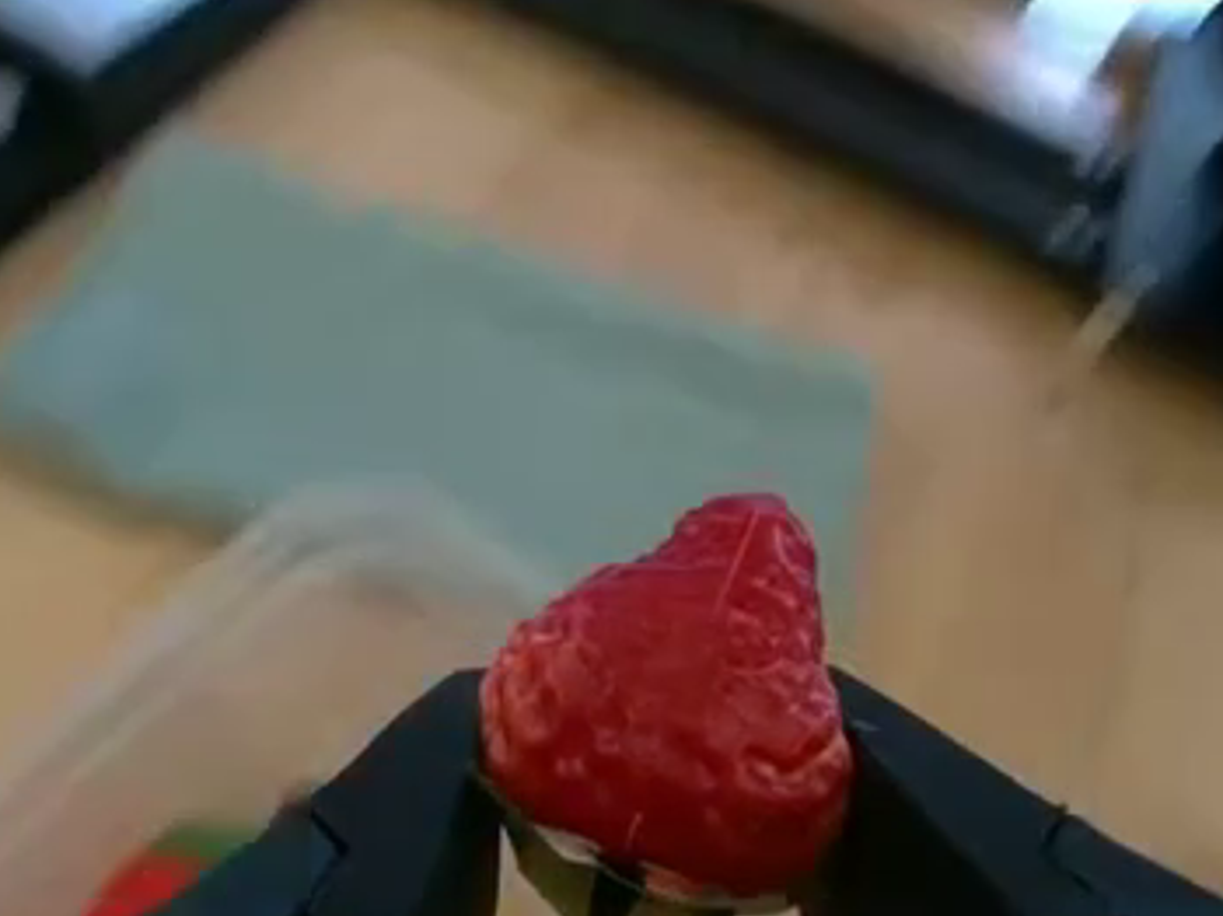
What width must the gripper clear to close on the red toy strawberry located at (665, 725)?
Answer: About 2.7 cm.
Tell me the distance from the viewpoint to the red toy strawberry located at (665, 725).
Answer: About 8.2 cm from the camera.
